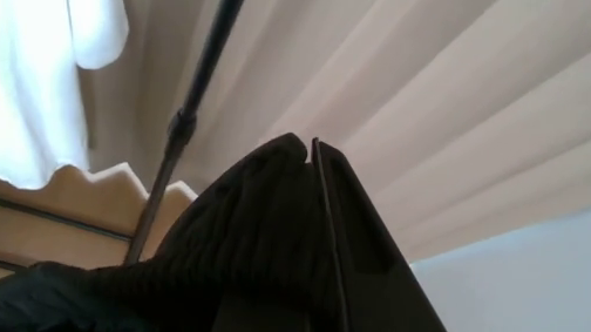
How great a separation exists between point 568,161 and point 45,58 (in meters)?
1.020

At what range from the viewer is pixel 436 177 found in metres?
0.975

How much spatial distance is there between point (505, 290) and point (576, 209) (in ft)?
0.927

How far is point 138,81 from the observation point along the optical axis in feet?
2.921

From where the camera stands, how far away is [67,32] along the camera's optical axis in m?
0.547

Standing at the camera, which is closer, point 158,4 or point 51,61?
point 51,61

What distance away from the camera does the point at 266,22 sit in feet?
2.318

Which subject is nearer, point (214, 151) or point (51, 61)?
point (51, 61)

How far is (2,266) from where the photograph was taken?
0.982m

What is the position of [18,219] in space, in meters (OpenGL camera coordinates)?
(-0.793, -0.154, -1.053)

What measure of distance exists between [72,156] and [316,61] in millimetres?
606

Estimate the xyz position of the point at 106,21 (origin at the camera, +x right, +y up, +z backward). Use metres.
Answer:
(-0.280, 0.214, -0.557)

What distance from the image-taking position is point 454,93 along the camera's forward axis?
73.1cm

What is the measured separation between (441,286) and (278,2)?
41.99 inches

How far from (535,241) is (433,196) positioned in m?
0.304

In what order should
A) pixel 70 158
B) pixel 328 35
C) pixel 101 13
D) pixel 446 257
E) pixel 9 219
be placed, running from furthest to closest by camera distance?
pixel 446 257 > pixel 9 219 > pixel 70 158 > pixel 328 35 > pixel 101 13

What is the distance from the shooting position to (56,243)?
1.072m

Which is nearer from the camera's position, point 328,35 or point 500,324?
point 328,35

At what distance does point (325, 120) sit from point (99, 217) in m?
0.786

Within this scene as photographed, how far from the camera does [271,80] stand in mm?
788

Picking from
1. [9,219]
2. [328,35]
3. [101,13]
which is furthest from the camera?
[9,219]

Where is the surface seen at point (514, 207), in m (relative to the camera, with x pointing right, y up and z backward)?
(0.578, -0.109, -1.038)

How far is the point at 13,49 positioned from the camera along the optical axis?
51.9cm
